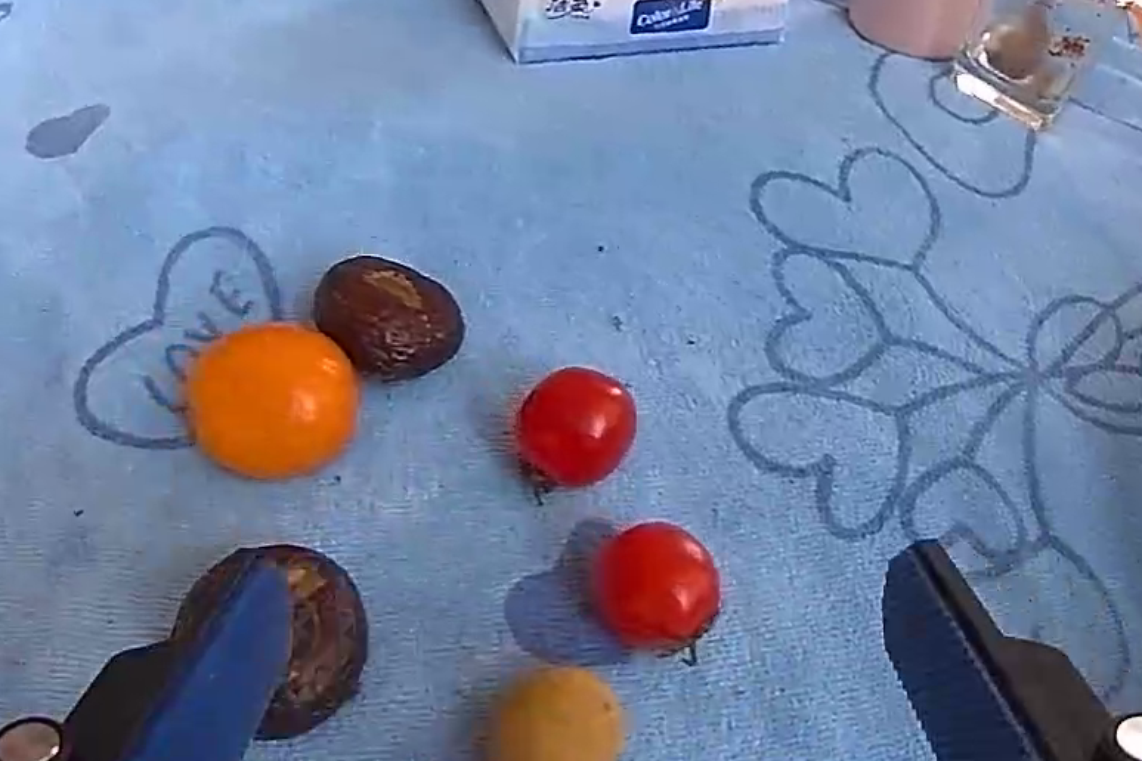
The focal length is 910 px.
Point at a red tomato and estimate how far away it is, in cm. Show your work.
Location: (575, 429)
Opposite edges: (547, 482), (601, 373)
Apparent size = √((601 - 547)² + (482 - 373)²) = 122 px
Physical size ≈ 2.8 cm
Distance from the camera = focal length · physical size / apparent size = 910 · 2.8 / 122 = 20.9 cm
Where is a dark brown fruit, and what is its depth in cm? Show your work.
Location: (386, 315)
Opposite edges: (317, 288), (455, 351)
Apparent size = √((455 - 317)² + (351 - 288)²) = 152 px
Physical size ≈ 3.9 cm
Distance from the camera = focal length · physical size / apparent size = 910 · 3.9 / 152 = 23.3 cm
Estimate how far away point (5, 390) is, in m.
0.21
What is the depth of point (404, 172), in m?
0.29
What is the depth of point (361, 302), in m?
0.22
